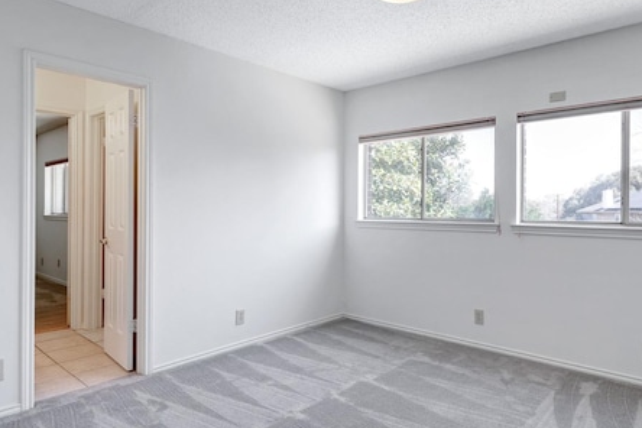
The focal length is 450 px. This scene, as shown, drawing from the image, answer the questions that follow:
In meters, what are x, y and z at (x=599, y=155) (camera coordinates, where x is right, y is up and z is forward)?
(2.05, 0.43, 3.08)

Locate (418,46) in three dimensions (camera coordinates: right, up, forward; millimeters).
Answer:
(780, 1316, 3443)

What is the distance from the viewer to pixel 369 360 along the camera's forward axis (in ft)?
11.5

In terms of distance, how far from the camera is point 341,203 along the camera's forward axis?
16.0ft

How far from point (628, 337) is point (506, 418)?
1174mm

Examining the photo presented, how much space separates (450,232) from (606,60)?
1.79m

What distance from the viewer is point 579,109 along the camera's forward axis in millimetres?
3142

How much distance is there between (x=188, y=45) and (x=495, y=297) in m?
3.17

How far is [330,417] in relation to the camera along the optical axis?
102 inches

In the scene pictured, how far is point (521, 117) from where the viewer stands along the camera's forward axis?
3.46 m

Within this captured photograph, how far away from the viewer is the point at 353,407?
271 centimetres

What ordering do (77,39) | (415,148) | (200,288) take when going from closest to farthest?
(77,39)
(200,288)
(415,148)

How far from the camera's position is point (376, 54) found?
3638mm

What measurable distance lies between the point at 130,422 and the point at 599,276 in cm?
316

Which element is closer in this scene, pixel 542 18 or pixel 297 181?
pixel 542 18

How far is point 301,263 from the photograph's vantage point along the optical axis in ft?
14.6

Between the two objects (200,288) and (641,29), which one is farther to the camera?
(200,288)

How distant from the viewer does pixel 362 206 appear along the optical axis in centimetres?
478

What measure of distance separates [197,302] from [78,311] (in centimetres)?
179

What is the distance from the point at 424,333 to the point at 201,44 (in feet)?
10.3

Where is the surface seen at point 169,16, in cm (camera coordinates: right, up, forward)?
(-99, 131, 308)

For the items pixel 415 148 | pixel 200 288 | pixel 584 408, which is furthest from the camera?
pixel 415 148

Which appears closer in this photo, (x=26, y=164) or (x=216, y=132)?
(x=26, y=164)
